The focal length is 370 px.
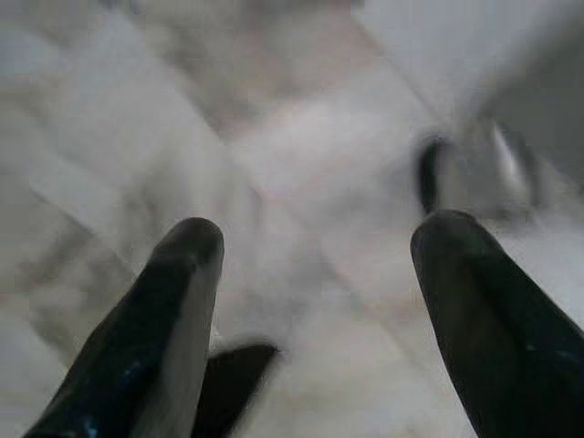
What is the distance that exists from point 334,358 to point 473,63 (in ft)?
1.689

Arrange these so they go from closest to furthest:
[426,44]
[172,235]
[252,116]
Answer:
[172,235]
[426,44]
[252,116]

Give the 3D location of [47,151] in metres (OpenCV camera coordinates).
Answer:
(-0.565, -0.157, 0.837)

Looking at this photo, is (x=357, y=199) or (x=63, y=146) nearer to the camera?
(x=357, y=199)

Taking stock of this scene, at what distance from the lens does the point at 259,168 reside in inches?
24.95

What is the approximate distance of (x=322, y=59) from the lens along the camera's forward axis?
0.592 metres

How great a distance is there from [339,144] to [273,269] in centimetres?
24.0

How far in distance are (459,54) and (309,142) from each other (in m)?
0.258

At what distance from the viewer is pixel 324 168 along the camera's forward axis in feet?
1.990

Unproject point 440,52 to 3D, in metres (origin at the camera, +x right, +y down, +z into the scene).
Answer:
(0.220, -0.252, 0.551)

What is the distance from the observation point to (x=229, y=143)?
0.644 metres

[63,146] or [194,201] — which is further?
[63,146]

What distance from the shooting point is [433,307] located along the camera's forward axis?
9.0cm

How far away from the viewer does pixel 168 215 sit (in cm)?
70.0

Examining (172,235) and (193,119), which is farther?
(193,119)

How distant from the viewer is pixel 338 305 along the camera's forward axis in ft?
2.025

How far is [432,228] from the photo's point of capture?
3.83 inches

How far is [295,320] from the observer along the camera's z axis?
64.0cm

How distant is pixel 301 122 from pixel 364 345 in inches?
15.24

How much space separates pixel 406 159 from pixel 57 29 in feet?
2.690

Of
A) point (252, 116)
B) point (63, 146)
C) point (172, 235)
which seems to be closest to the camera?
point (172, 235)

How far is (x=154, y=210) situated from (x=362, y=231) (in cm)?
40.1

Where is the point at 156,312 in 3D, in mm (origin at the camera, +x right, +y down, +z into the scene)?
(-23, 16, 61)
